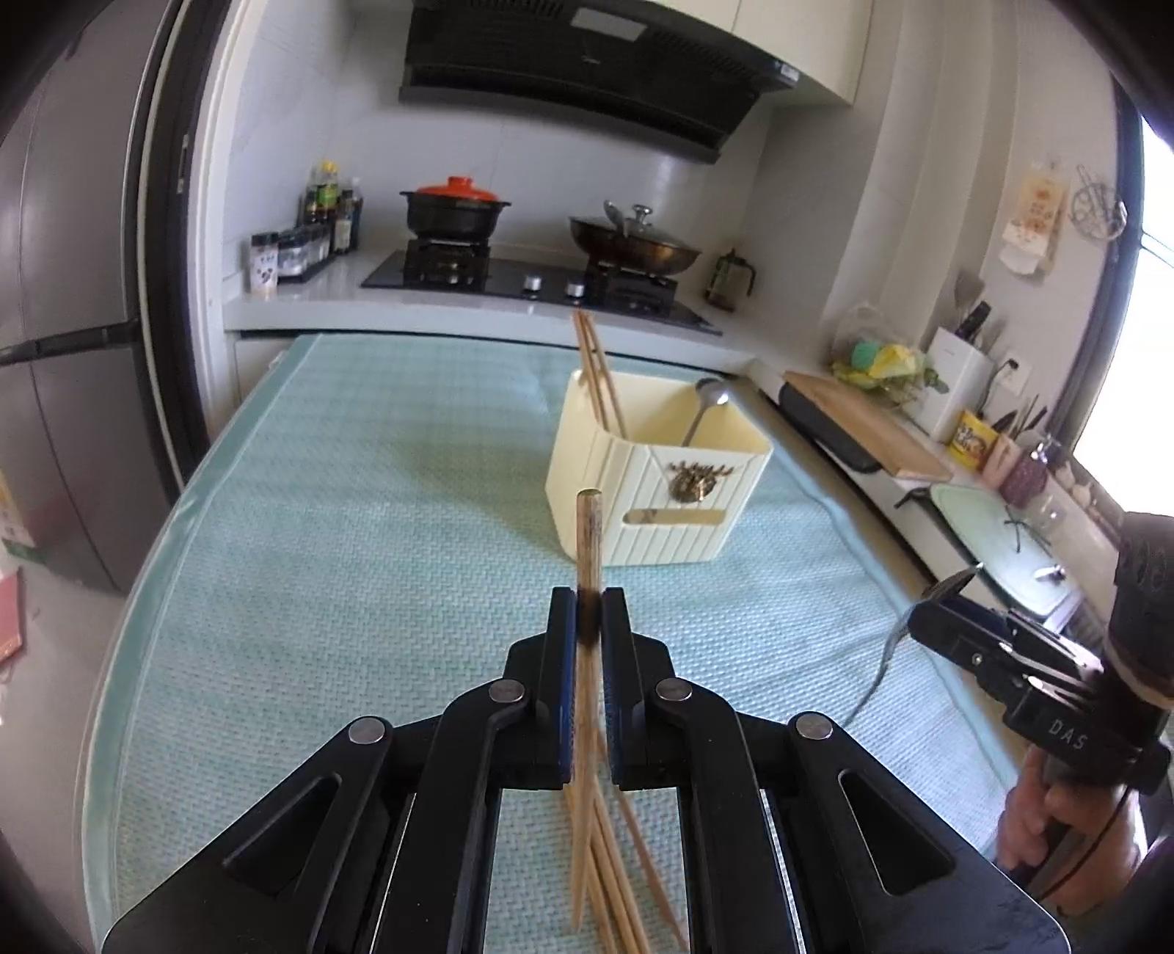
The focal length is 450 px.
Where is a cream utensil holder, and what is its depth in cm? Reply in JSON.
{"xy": [674, 501], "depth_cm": 34.9}
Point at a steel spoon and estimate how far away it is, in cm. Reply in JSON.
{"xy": [711, 392], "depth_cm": 42.4}
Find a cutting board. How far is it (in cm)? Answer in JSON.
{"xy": [866, 422], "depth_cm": 65.4}
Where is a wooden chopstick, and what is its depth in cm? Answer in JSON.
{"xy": [642, 853], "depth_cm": 19.3}
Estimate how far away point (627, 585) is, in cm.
37.2
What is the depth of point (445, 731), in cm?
6.1
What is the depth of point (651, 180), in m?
1.085
